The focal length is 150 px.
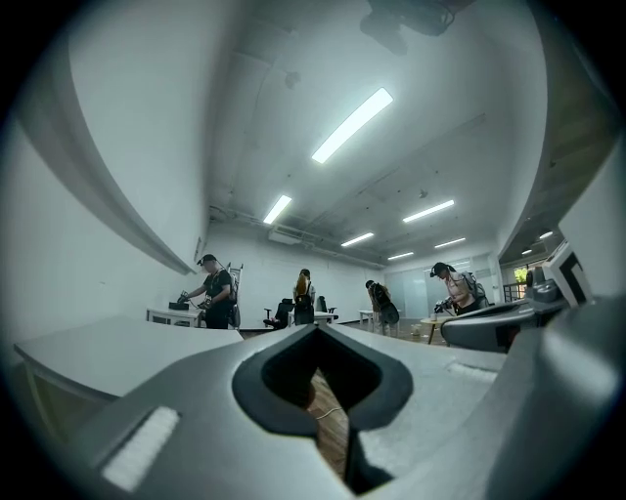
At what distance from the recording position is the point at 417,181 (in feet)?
9.027

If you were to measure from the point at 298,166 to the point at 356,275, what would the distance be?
5088 millimetres

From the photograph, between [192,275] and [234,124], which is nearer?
[234,124]

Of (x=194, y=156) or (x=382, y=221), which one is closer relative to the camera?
(x=194, y=156)

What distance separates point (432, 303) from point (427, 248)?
2.341 meters

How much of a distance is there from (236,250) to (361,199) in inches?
140.16

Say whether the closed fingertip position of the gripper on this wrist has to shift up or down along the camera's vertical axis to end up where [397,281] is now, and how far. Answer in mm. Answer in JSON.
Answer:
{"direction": "down", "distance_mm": 1334}

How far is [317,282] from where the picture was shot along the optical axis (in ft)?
16.629

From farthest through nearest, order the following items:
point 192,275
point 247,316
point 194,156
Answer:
point 247,316, point 192,275, point 194,156

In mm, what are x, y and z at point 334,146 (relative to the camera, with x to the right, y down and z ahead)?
(251, -1304, 1598)

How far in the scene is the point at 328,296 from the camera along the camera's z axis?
5.175 metres

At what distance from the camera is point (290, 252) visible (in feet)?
15.641

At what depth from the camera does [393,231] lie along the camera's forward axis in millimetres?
5109

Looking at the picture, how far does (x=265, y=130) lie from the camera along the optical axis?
172.6cm

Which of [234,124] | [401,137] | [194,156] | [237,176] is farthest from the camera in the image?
[237,176]

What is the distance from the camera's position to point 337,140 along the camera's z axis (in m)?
1.507

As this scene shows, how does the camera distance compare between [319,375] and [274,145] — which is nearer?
[319,375]

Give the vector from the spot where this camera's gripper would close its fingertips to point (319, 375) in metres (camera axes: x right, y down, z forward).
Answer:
(0.062, 1.525, 1.441)

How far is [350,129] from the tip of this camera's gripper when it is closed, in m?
1.951

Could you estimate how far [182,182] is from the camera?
1.223m

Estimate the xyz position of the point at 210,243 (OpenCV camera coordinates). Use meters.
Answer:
(-2.732, -0.214, 3.456)

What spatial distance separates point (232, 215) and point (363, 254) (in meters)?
5.467

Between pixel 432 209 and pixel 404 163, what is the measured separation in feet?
3.768

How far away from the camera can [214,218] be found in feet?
11.661

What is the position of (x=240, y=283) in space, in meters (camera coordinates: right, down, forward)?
(-1.934, 0.845, 3.599)

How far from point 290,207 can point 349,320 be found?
4.686m

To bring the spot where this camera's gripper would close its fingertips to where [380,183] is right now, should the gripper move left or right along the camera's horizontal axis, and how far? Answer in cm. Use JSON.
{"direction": "right", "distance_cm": 146.4}
